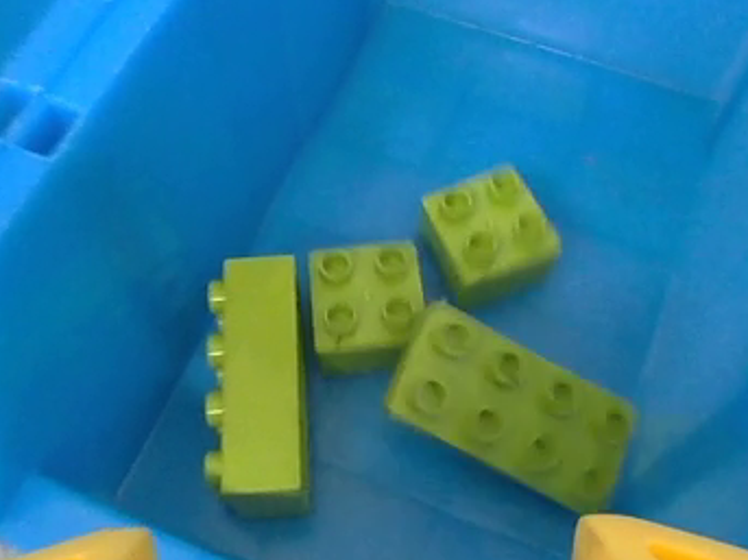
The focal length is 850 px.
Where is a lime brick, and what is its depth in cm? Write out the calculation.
Position in the image: (544, 425)
Edges: (406, 353), (621, 464)
Apparent size = √((621 − 406)² + (464 − 353)²) = 242 px
Physical size ≈ 6.2 cm
Distance from the camera = focal length × physical size ÷ apparent size = 850 × 6.2 ÷ 242 = 21.8 cm
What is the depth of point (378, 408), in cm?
24.6
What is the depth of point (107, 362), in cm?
20.3
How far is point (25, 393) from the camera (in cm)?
17.3
